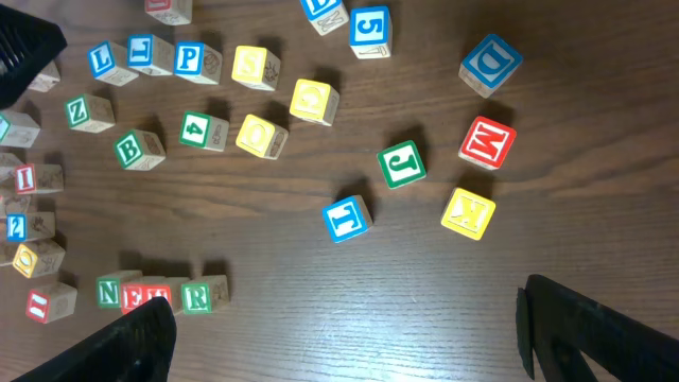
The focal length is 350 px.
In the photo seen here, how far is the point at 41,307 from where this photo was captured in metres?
0.37

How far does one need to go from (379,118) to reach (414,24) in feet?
0.27

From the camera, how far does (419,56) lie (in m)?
0.29

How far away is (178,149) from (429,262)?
0.884 feet

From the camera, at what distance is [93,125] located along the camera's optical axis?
14.26 inches

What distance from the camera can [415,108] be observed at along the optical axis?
0.29m

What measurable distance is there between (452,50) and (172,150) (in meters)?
0.28

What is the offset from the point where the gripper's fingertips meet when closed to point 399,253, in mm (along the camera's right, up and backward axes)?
(54, -19, -199)

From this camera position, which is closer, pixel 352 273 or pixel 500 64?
pixel 500 64

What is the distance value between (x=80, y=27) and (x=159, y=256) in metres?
0.28

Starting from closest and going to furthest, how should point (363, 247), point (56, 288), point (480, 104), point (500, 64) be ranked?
point (500, 64)
point (480, 104)
point (363, 247)
point (56, 288)

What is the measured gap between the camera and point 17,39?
0.21 metres

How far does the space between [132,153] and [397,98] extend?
0.26 meters

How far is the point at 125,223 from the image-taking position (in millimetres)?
374

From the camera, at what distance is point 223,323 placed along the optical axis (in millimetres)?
342

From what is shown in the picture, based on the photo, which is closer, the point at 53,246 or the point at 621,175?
the point at 621,175

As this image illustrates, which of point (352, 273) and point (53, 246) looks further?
point (53, 246)

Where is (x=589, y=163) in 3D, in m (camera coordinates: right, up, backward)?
(0.189, 0.019, -0.255)

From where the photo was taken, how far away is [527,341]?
0.301ft

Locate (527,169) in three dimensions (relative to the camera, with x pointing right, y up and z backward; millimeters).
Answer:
(149, 16, -266)

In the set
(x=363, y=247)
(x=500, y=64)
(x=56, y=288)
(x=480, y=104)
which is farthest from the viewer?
(x=56, y=288)

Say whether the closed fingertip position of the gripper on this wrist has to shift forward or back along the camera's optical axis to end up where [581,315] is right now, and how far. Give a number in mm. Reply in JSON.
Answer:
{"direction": "back", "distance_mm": 24}

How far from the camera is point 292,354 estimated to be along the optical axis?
322 millimetres

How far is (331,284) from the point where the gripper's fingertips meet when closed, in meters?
0.22

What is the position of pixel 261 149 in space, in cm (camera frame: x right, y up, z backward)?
(-6.4, 3.5, -29.5)

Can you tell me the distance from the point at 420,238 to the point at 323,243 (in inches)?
3.40

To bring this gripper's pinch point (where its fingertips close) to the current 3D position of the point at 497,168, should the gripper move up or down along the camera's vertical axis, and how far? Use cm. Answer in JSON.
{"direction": "up", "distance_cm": 5.0}
